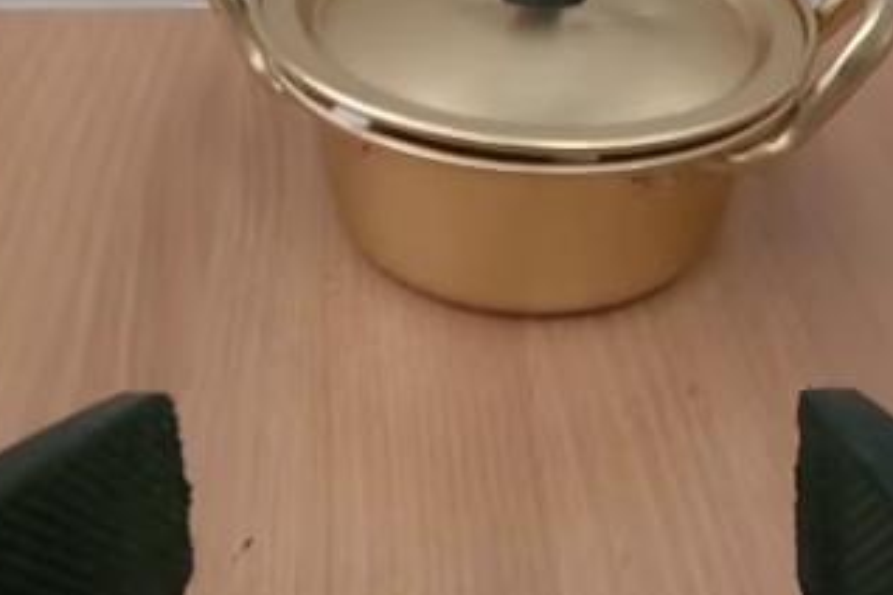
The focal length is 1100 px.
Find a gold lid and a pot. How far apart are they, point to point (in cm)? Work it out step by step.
Gold lid: at (439, 18), depth ≈ 32.0 cm
Pot: at (546, 79), depth ≈ 29.8 cm
Difference in the image plane ≈ 3.8 cm
Depth difference = 32.0 − 29.8 = 2.2 cm
Total distance = √(difference in the image plane² + depth difference²) = √(3.8² + 2.2²) = 4.4 cm
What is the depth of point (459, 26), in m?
0.317
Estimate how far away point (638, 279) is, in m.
0.324
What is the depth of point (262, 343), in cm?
30.7
